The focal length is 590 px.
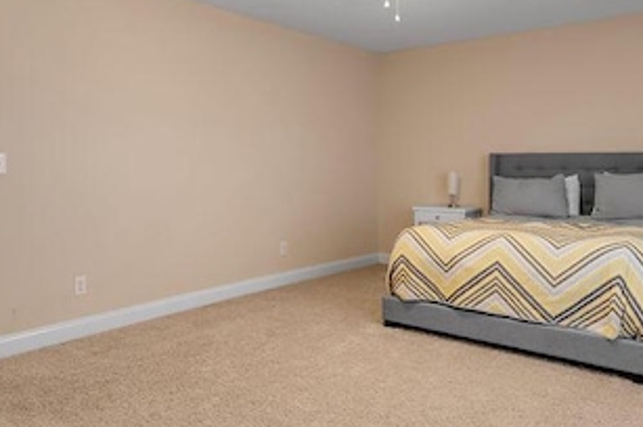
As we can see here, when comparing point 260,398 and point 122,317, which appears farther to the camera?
point 122,317

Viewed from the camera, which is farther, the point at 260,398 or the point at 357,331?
the point at 357,331

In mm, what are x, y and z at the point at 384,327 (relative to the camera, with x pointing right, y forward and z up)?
(405, 3983, -761)

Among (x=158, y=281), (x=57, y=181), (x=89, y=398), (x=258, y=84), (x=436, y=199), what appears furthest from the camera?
(x=436, y=199)

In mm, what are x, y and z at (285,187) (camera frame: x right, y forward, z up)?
(-343, 5372, 242)

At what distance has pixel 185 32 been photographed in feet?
14.2

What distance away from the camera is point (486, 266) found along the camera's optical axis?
356cm

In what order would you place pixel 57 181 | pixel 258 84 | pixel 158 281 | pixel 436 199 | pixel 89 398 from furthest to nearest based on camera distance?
pixel 436 199 → pixel 258 84 → pixel 158 281 → pixel 57 181 → pixel 89 398

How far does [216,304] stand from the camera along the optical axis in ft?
15.0

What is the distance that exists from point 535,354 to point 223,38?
10.5 feet

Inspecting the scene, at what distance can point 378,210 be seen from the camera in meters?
6.58

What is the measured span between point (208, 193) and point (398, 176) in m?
2.51

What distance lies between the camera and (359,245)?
6358mm

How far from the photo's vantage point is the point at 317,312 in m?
4.38

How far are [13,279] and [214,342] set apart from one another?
125 cm

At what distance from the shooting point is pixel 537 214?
197 inches

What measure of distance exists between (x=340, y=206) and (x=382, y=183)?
2.33 feet

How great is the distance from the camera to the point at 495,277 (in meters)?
3.52

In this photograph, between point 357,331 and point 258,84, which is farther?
point 258,84

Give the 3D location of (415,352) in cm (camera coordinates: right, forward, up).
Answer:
(53, 348, -81)

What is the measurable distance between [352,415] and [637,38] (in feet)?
13.5

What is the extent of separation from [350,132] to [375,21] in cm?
138

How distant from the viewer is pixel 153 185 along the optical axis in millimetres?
4153
